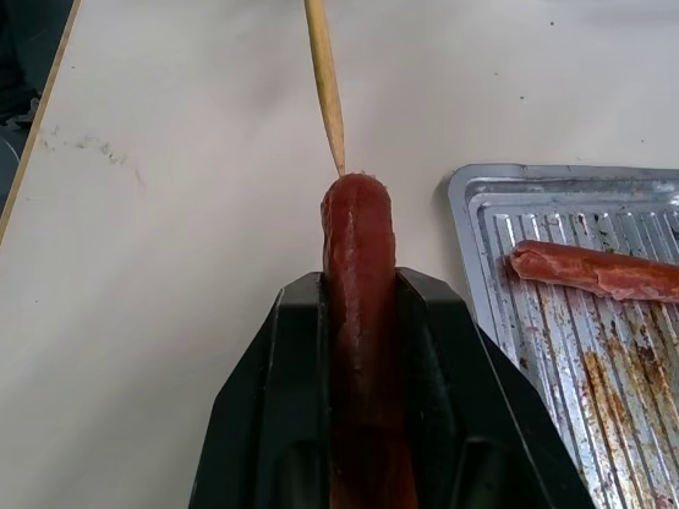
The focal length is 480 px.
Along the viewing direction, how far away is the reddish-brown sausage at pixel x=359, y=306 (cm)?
Around 8.4 cm

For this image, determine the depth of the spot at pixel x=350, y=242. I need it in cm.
Around 9.0 cm

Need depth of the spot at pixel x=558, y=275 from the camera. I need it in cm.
Around 20.0 cm

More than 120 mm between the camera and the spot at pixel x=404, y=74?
Yes

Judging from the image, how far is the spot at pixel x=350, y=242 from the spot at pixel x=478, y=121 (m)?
Around 0.188 m

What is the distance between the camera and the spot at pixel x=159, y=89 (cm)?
Around 22.7 cm

